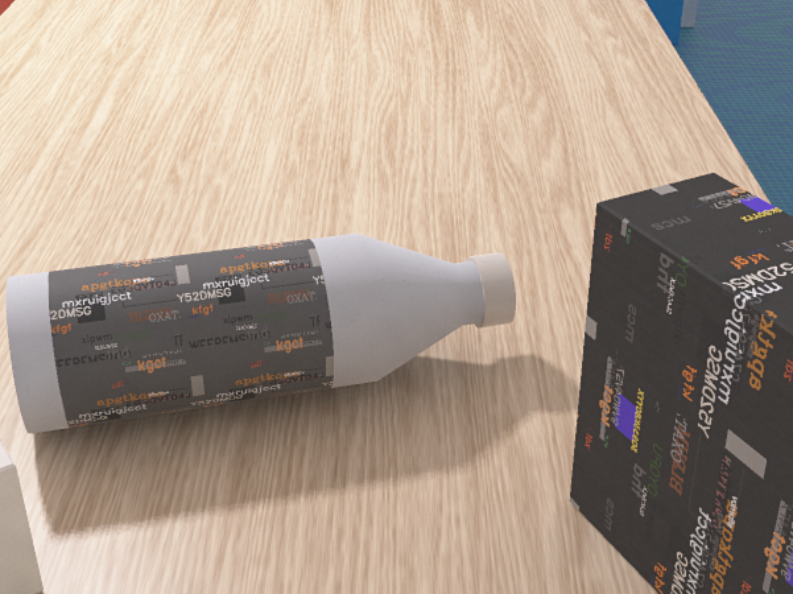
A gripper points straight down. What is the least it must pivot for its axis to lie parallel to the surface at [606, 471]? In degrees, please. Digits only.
0
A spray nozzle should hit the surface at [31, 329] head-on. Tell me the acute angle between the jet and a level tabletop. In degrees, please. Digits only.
49
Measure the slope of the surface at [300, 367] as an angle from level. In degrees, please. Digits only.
82
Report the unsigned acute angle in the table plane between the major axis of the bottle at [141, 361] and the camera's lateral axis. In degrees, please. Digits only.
14
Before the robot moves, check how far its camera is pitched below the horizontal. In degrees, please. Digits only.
31
